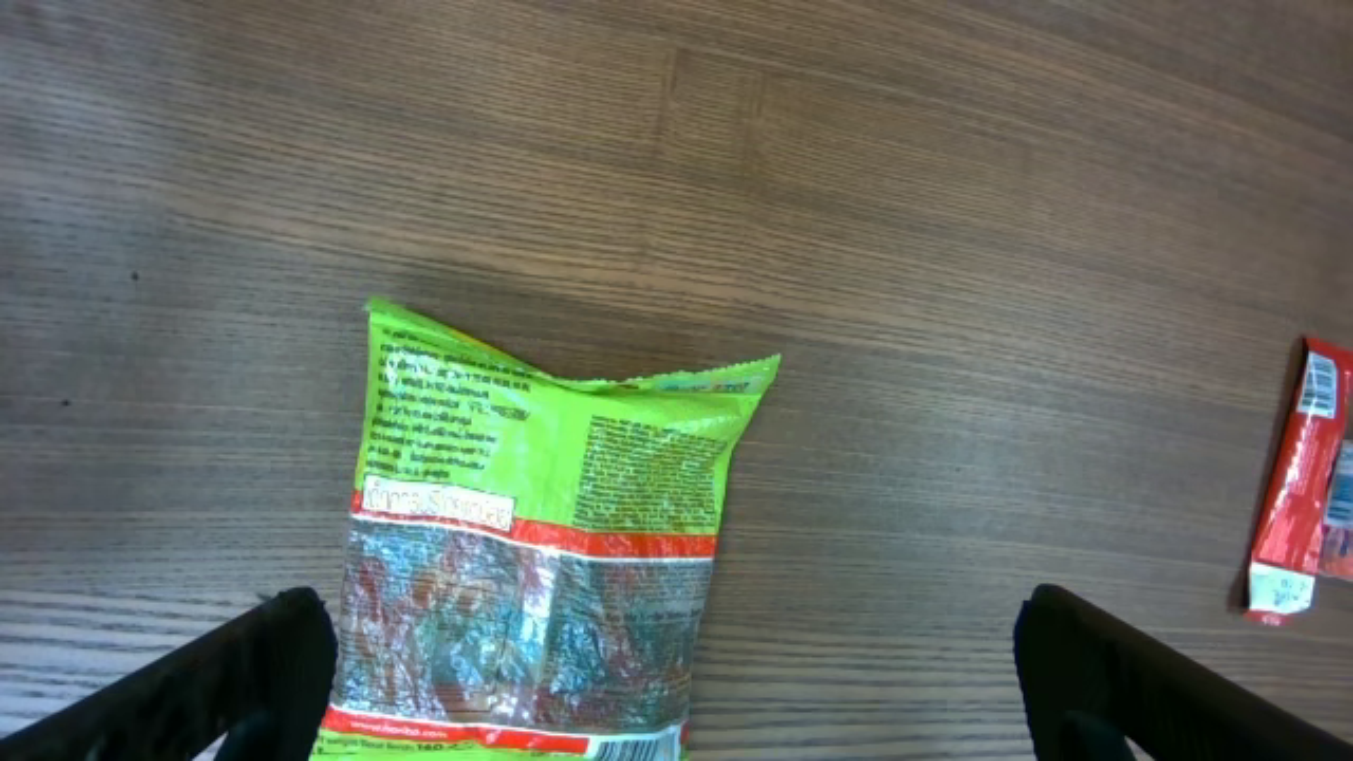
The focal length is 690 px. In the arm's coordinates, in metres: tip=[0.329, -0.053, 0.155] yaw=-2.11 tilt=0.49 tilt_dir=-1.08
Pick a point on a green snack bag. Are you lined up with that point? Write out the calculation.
Green snack bag: at (538, 487)
Going straight down, the gripper lands at: (564, 468)
Gap right in the image ~ -0.009 m
Gap up in the image ~ -0.007 m
Image right, in the arm's axes = (cos(yaw), sin(yaw)) = (cos(-2.11), sin(-2.11)) = (-0.513, -0.858)
Image up, in the arm's axes = (-sin(yaw), cos(yaw)) = (0.858, -0.513)
Move = gap right * image right + gap up * image up = -0.009 * (-0.513, -0.858) + (-0.007) * (0.858, -0.513) = (-0.001, 0.011) m
Goal = tip + move = (0.329, -0.053) + (-0.001, 0.011) = (0.328, -0.042) m
Length of the move = sqrt((-0.001)**2 + 0.011**2) = 0.011 m
Lined up (within 0.02 m)? 0.011 < 0.02, so yes
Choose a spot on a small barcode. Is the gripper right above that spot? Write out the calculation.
Small barcode: at (1313, 394)
Going straight down, the gripper lands at: (564, 468)
Gap right in the image ~ 0.399 m
Gap up in the image ~ 0.022 m
Image right, in the arm's axes = (cos(yaw), sin(yaw)) = (cos(-2.11), sin(-2.11)) = (-0.513, -0.858)
Image up, in the arm's axes = (-sin(yaw), cos(yaw)) = (0.858, -0.513)
Move = gap right * image right + gap up * image up = 0.399 * (-0.513, -0.858) + 0.022 * (0.858, -0.513) = (-0.186, -0.354) m
Goal = tip + move = (0.329, -0.053) + (-0.186, -0.354) = (0.143, -0.407) m
Length of the move = sqrt((-0.186)**2 + (-0.354)**2) = 0.400 m
Lined up (within 0.02 m)? 0.400 >= 0.02, so no
